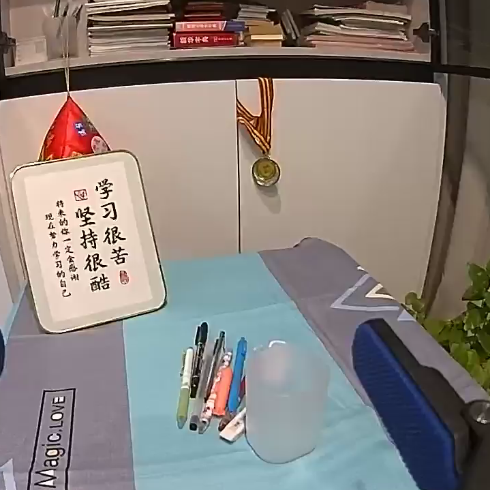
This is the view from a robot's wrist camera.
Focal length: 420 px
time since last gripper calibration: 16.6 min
<question>Is the framed calligraphy board near (90, 242)'s width under 11 cm? Yes or no?</question>
<answer>no</answer>
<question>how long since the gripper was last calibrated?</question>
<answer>It was last calibrated 16.6 min ago.</answer>
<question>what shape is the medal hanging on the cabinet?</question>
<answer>It's round, like a disc.</answer>
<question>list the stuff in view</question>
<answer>Pens, a frosted cup, a framed calligraphy sign, a hanging medal, a red hanging ornament, books and papers on a shelf, a tablecloth and a green plant.</answer>
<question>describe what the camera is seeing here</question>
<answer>A table with a blue and grey cloth holds a bunch of pens, a frosted cup and a framed piece of Chinese calligraphy, with white cabinet doors and a shelf of books behind.</answer>
